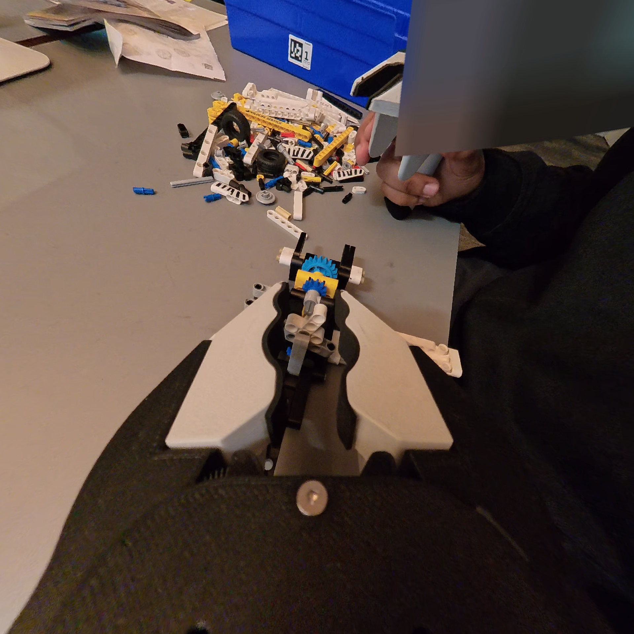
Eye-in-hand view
Give me the range from the camera to pixel (619, 335). (Unit: centimetres) Leave out the unit. Answer: 17.4
how far away is pixel (122, 14) from the camera in this shot
(Unit: centimetres) Leave out the unit. Answer: 35.4
Distance of pixel (76, 428) from the lens? (Unit: centimetres) Leave out the unit. Answer: 14.4
I'd like the distance from the camera to pixel (551, 381). (Unit: centimetres) Leave out the unit. Answer: 19.2
Find the distance between pixel (384, 330) and the camera. (Unit: centimetres) Leave out the unit. Answer: 10.1
Is it the case that pixel (390, 333) is closer to the camera than pixel (32, 516)? Answer yes or no. Answer: yes
